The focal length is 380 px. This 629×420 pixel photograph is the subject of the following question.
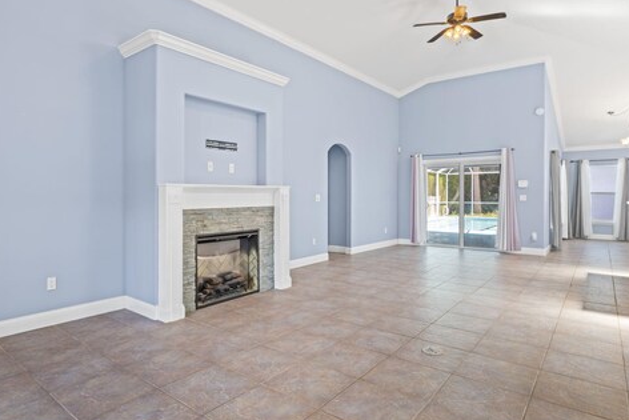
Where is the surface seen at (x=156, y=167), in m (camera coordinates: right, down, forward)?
(-1.59, -0.43, 3.66)

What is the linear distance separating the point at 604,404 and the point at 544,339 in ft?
3.46

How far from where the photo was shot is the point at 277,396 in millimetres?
2350

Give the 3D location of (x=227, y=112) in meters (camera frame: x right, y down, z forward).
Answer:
(-1.10, -1.22, 4.56)

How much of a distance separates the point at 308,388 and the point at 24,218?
2877mm

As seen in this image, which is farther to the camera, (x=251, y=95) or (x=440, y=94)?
(x=440, y=94)

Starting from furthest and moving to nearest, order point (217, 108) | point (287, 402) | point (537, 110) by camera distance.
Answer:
point (537, 110) > point (217, 108) > point (287, 402)

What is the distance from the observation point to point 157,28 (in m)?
4.15

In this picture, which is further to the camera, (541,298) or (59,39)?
(541,298)

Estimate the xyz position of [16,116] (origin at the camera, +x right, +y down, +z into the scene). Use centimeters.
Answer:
(-266, -83, 314)

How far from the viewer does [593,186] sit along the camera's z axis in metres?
12.1

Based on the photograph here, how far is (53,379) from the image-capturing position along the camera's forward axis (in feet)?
8.07

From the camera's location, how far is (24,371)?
2558 millimetres

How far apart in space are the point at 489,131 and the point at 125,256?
25.1 feet

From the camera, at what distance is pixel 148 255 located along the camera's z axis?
374 cm

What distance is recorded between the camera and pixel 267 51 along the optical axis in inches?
222

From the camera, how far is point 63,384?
2393 millimetres

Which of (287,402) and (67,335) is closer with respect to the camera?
(287,402)

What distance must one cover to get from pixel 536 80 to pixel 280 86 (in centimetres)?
577

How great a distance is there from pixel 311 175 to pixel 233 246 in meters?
2.33

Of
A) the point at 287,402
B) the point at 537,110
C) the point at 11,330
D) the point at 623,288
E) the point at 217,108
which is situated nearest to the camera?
the point at 287,402

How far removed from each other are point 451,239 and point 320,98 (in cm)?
477

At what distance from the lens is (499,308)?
4241 mm
